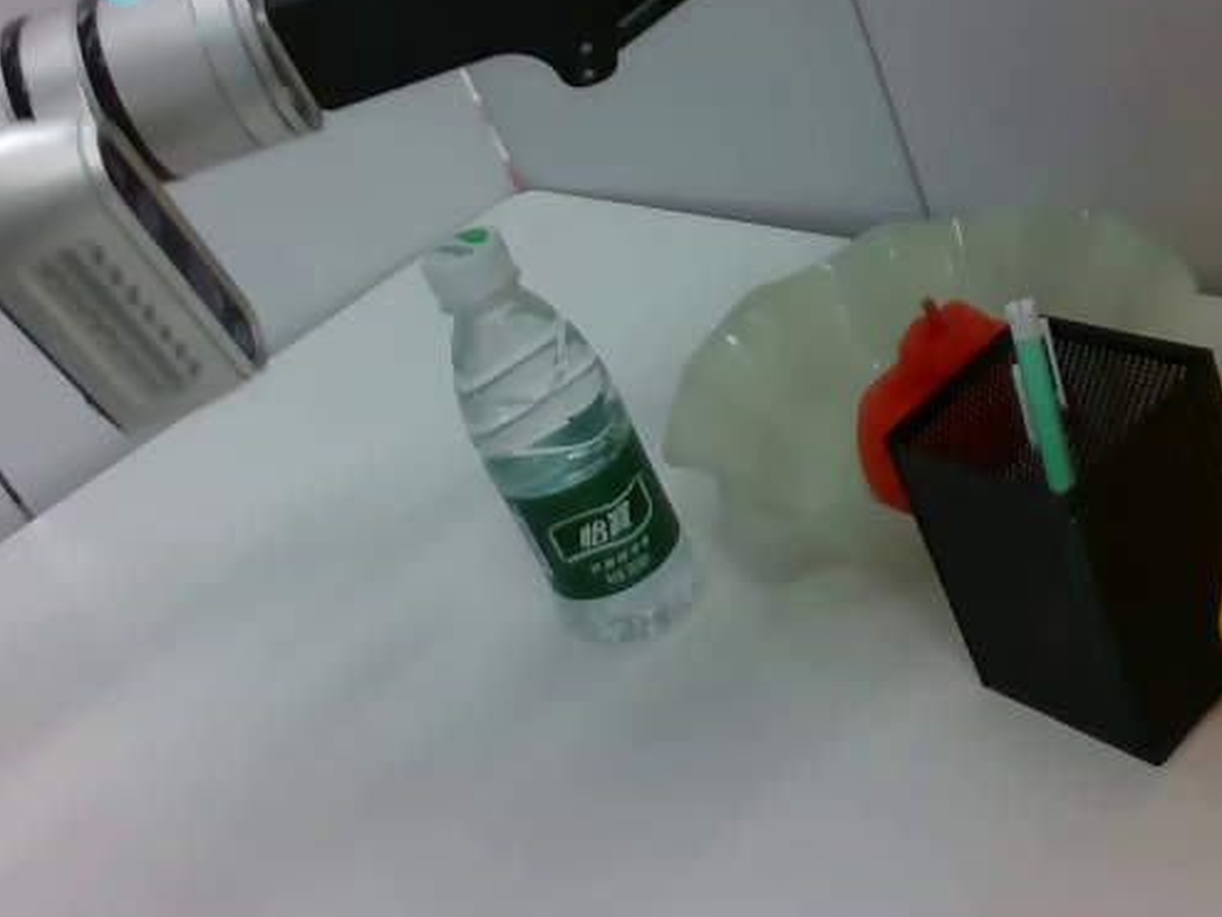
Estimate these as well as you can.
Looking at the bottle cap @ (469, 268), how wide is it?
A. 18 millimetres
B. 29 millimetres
B
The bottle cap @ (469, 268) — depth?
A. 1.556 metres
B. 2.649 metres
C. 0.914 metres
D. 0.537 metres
D
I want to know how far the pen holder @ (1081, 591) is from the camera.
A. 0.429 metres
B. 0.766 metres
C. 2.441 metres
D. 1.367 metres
A
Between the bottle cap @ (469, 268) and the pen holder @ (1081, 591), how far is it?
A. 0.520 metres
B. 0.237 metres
B
